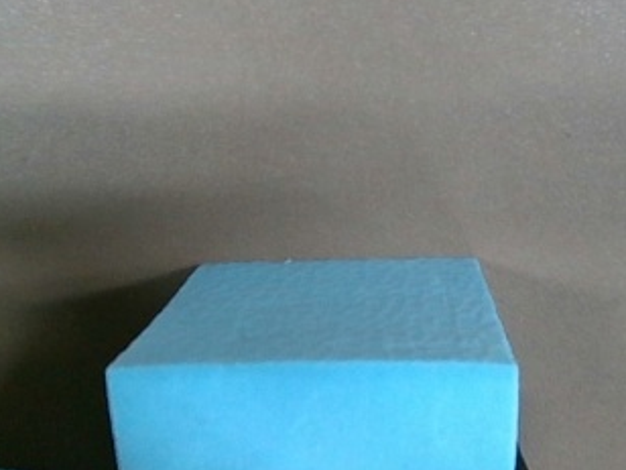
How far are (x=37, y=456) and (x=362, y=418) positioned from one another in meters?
0.105

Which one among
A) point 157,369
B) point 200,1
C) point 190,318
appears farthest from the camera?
point 200,1

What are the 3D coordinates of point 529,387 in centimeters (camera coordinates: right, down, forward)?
(4.7, 3.3, 17.2)

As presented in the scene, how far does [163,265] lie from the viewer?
0.172 metres

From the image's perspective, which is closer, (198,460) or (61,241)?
(198,460)

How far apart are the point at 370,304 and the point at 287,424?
3.0 cm

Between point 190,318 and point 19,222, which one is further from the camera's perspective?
point 19,222

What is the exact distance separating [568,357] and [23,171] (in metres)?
0.123

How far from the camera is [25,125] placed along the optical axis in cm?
16.9

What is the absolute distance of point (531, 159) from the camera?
0.160 meters

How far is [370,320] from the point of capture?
125 mm

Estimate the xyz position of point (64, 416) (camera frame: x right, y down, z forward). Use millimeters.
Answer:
(-54, 39, 183)

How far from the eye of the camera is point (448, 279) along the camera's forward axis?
14.6 centimetres

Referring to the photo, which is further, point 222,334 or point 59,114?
point 59,114

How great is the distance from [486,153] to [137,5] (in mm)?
78

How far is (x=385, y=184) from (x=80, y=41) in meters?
0.070

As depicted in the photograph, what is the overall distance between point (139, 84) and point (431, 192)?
6.5cm

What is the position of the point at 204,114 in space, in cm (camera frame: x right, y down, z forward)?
(-2.2, -2.5, 16.4)

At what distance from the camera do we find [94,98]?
166mm

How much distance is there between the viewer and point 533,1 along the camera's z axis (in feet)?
0.503

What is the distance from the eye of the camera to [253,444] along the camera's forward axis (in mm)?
112

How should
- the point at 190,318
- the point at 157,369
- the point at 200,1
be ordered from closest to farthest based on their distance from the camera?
the point at 157,369, the point at 190,318, the point at 200,1

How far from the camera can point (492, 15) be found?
155 mm
